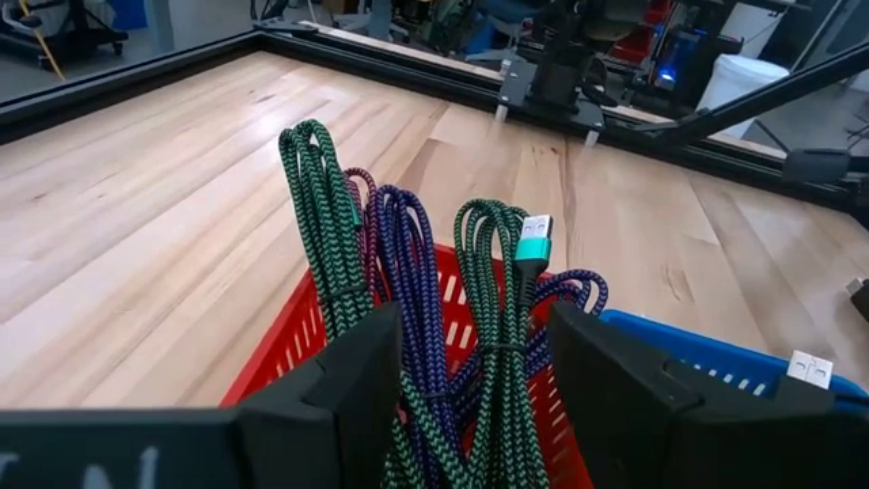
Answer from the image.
Q: What lateral offset separates the red basket near (293, 340) from the gripper's fingertips in centimetres? Reply in plain English.
A: Looks like 6.3 cm to the left.
Q: For alignment with the blue basket near (743, 367), would you move the gripper left or right? Reply in plain English.
A: Confirmed: right.
Q: The blue basket near (743, 367): how far above or below the gripper axis, as the wrist camera sees it in centimetres? Reply in plain English.
A: Shift 5.4 cm down to line up.
Q: how much further does the gripper need to advance to be level with the red basket near (293, 340)
In centimetres, please. Reply in plain English.
A: 4.3 cm more.
Q: fingertips to the blue basket near (743, 367), forward component along the gripper's pointing direction only in centimetres? Reply in plain English.
A: That'd be 5.9 cm.
Q: Gripper vs the red basket near (293, 340) in the camera picture: move up or move down to point straight at it? Reply in plain English.
A: The answer is down.
